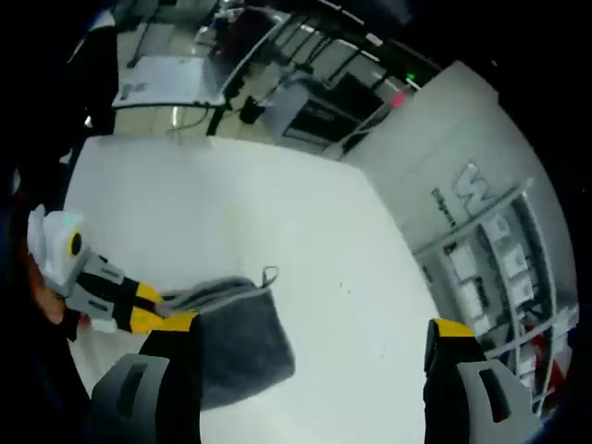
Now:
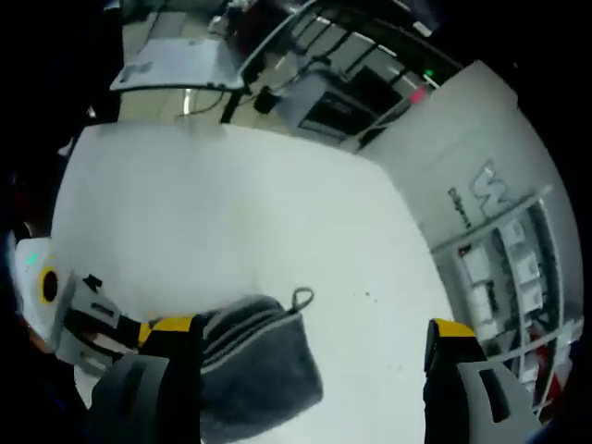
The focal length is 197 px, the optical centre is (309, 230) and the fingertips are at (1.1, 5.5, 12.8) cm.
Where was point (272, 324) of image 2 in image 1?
[244, 294]
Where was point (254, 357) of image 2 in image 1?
[229, 320]
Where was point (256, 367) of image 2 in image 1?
[231, 330]
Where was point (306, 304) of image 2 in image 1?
[274, 280]
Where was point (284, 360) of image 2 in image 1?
[257, 328]
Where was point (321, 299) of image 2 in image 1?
[299, 286]
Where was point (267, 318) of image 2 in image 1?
[241, 291]
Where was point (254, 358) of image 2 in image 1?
[229, 321]
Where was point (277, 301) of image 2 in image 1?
[251, 280]
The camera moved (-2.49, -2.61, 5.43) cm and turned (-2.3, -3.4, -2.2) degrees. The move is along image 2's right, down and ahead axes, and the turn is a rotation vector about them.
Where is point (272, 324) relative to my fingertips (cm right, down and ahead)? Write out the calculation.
In image 1: (244, 294)
Lens distortion: too large to triangulate
Estimated depth ≈ 22.0 cm
Right of the camera ≈ -4.5 cm
Down from the camera ≈ 11.7 cm
Offset = (right, down, depth) - fingertips = (-4.5, 11.7, 22.0) - (1.1, 5.5, 12.8) = (-5.6, 6.2, 9.2) cm
Is that point where the fingertips would close? no
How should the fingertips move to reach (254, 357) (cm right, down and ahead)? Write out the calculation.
In image 1: (229, 320)
Lens distortion: too large to triangulate
Estimated depth ≈ 18.8 cm
Right of the camera ≈ -6.3 cm
Down from the camera ≈ 14.8 cm
Offset = (right, down, depth) - fingertips = (-6.3, 14.8, 18.8) - (1.1, 5.5, 12.8) = (-7.4, 9.3, 6.0) cm
Is that point where the fingertips would close? no
